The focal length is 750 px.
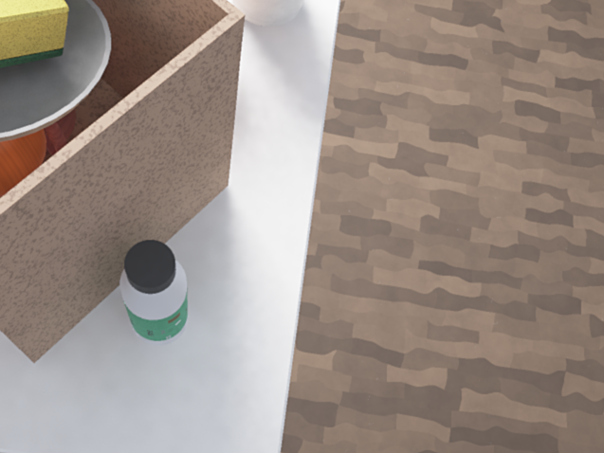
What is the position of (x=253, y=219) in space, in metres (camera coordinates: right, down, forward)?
(-0.039, -0.006, 0.595)

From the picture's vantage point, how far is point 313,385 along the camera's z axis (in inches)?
56.38

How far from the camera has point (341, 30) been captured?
1.742 meters

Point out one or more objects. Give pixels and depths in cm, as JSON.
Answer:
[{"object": "bottle", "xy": [155, 292], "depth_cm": 44.3}]

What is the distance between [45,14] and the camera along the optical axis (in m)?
0.415

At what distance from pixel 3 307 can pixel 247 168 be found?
0.810ft

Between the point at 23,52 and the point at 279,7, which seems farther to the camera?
the point at 279,7

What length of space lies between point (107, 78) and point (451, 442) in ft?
3.516

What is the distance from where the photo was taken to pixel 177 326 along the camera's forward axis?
0.520 meters

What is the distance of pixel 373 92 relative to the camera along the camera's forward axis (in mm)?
1691

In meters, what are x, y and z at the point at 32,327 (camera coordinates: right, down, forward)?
(-0.174, 0.065, 0.478)

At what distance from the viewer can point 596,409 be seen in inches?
58.61

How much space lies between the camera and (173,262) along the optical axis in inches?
17.34

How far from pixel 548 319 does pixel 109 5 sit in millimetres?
1267

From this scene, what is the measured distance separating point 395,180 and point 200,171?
1.129 metres

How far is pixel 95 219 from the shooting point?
43.5 centimetres
